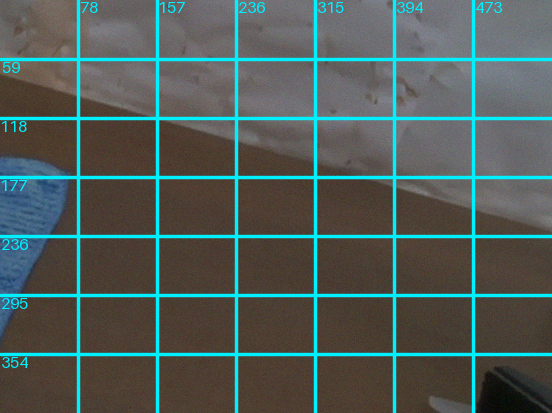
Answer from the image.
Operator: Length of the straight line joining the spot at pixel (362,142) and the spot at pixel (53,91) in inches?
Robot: approx. 13.5 in
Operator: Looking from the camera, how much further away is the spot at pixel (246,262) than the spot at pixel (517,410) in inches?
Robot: approx. 14.0 in
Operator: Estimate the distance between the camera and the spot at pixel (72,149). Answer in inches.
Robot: approx. 19.0 in
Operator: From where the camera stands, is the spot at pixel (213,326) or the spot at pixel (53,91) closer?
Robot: the spot at pixel (213,326)
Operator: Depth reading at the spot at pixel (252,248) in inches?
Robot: approx. 18.2 in
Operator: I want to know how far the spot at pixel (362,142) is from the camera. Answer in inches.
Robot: approx. 25.9 in
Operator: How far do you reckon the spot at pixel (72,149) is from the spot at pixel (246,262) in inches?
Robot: approx. 7.4 in
